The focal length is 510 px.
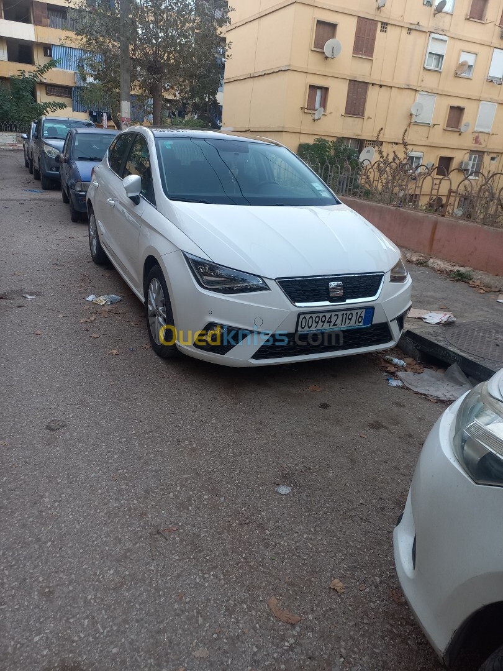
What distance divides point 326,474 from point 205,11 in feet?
62.0

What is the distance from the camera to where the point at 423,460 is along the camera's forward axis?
1.74m

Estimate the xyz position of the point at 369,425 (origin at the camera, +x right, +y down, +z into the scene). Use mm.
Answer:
(809, 614, 3475)

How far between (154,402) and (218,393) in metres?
0.47

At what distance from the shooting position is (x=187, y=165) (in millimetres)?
4488

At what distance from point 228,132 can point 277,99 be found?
20.4 metres

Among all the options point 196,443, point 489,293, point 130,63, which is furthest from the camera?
point 130,63

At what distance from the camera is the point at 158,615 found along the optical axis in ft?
6.50

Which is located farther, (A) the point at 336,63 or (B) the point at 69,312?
(A) the point at 336,63

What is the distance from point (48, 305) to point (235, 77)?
25774 millimetres

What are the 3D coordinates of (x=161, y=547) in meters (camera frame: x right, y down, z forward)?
(-0.41, 0.96, 2.30)

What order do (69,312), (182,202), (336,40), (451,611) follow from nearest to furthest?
(451,611), (182,202), (69,312), (336,40)

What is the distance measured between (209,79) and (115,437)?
107 feet

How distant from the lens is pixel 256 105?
25656mm

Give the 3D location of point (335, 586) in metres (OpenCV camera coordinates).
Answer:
(0.36, 1.07, 2.17)

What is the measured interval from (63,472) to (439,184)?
21.7 ft

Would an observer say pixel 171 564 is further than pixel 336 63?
No

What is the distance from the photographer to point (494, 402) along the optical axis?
5.38ft

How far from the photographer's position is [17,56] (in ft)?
128

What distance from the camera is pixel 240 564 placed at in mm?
2242

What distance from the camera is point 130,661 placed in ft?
5.92

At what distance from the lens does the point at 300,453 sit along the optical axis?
308 centimetres

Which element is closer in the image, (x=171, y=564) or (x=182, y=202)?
(x=171, y=564)
